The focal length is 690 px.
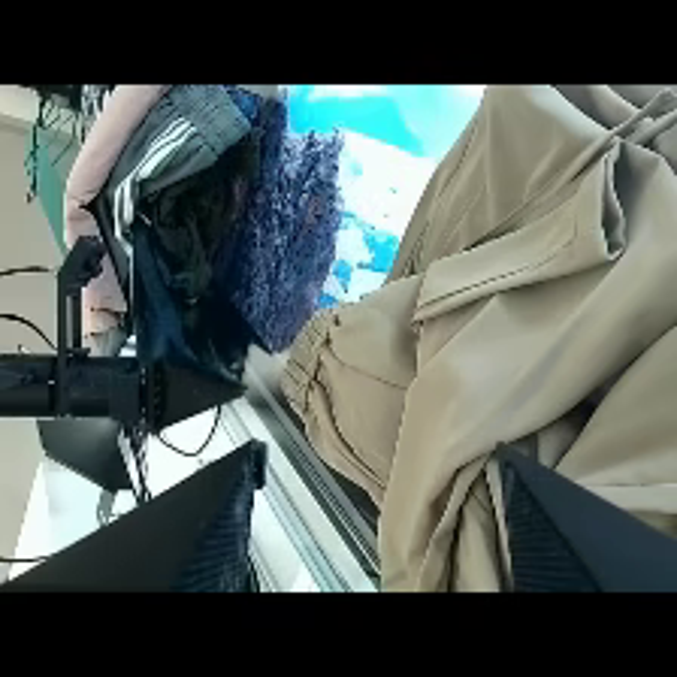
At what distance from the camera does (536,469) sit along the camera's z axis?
0.145 meters

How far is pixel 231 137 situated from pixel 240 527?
70.3 centimetres

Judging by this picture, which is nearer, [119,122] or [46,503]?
[119,122]

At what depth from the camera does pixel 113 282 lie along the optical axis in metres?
0.851

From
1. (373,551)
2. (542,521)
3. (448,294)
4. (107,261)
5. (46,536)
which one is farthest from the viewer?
(46,536)

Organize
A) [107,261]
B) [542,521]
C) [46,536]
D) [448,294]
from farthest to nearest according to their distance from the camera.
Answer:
[46,536]
[107,261]
[448,294]
[542,521]

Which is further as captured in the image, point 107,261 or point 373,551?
point 107,261

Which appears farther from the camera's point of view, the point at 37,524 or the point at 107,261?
the point at 37,524

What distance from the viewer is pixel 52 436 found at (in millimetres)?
1091

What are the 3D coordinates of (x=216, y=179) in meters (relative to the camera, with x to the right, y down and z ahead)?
(-0.097, -0.233, 0.827)

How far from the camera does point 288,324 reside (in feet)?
2.358

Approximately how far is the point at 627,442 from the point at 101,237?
2.112 ft

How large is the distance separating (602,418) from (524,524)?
0.297 m

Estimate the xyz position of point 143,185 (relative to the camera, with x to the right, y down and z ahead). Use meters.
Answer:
(-0.178, -0.219, 0.802)

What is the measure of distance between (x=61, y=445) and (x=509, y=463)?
1.027 metres

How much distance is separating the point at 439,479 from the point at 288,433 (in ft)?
1.158

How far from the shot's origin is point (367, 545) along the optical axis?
23.80 inches

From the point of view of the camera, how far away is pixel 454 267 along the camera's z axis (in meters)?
0.426

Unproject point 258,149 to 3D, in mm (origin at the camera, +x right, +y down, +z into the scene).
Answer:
(-44, -257, 789)

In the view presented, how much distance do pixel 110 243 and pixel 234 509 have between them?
2.440ft

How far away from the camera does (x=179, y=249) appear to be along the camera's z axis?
846 millimetres

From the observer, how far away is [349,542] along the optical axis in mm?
625

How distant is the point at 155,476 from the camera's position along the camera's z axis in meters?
1.008
